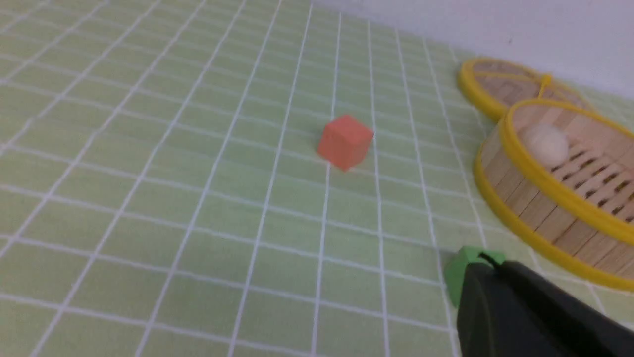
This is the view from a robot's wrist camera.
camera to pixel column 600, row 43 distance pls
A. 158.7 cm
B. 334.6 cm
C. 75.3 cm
C. 75.3 cm
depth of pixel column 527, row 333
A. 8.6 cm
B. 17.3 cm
A. 8.6 cm
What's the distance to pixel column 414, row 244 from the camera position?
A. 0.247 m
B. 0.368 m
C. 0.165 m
B. 0.368 m
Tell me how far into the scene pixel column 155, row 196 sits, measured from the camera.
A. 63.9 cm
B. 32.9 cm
B. 32.9 cm
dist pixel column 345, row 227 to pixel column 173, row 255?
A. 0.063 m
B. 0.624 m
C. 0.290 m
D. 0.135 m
D. 0.135 m
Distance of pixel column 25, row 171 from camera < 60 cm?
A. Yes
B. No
A. Yes
